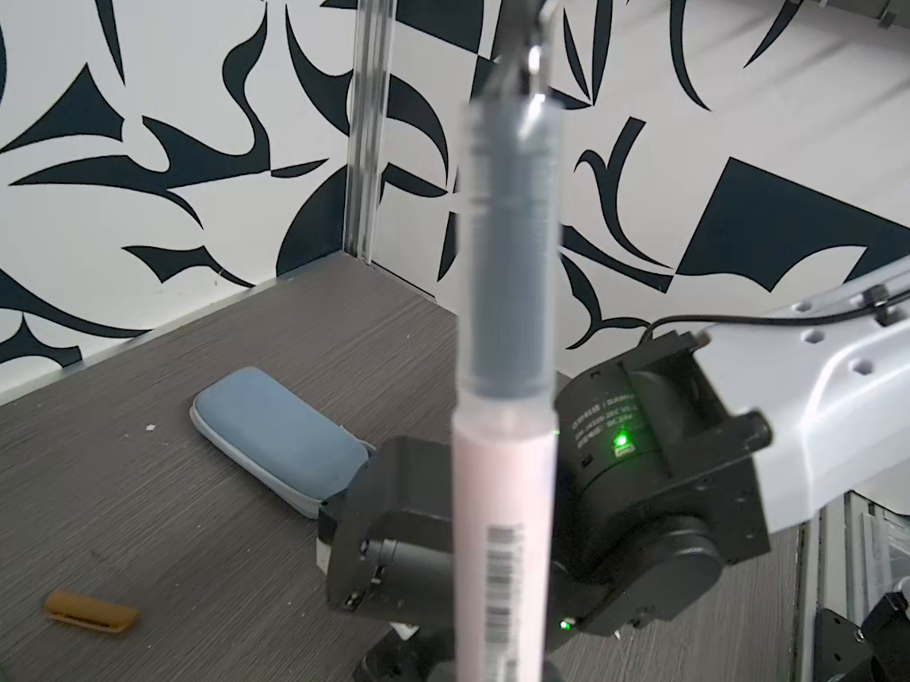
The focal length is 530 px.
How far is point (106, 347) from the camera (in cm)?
58.0
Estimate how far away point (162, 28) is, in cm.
49.9
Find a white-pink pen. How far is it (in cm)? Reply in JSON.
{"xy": [526, 129], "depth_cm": 4.6}
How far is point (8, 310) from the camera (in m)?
0.485
